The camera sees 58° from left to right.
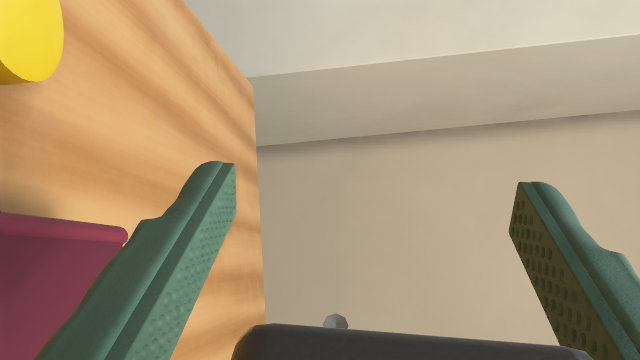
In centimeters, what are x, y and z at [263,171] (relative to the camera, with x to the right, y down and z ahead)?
(-11.1, -1.7, 112.7)

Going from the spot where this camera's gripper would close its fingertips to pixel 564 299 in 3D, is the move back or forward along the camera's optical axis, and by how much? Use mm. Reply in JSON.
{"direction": "back", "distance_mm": 47}

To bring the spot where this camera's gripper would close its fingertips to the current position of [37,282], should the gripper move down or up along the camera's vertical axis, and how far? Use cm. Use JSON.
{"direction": "down", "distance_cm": 2.5}

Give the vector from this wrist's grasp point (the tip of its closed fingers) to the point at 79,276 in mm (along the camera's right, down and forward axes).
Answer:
(-97, 27, 25)

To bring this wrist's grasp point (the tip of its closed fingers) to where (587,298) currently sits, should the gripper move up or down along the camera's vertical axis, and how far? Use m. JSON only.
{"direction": "down", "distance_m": 0.018}

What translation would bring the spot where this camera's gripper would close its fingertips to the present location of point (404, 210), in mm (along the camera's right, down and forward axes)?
(144, 53, 914)

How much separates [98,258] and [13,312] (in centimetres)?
4.9

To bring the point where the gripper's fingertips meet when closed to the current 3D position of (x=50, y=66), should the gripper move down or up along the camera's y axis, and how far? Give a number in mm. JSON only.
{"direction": "up", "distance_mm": 51}

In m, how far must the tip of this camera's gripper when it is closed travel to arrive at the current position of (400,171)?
0.94

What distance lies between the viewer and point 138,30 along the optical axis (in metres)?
0.36

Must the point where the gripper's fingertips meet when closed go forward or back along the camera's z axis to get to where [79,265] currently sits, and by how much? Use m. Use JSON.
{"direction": "forward", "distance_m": 0.026}

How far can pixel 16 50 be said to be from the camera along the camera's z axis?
20.8cm

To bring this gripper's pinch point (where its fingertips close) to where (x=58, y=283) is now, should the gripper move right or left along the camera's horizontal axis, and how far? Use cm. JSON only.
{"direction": "left", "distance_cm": 9.8}

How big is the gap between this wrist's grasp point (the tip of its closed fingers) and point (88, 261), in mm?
104

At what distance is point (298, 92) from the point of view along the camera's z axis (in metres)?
0.78

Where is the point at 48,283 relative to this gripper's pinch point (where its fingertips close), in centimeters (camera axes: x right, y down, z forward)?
(-9.9, 2.7, 0.7)

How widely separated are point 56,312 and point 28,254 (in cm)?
2.3

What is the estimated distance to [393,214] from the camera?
1.08m

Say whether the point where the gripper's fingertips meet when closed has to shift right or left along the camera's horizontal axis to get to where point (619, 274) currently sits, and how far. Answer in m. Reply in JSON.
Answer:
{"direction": "right", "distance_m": 0.046}

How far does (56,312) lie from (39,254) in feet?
0.07
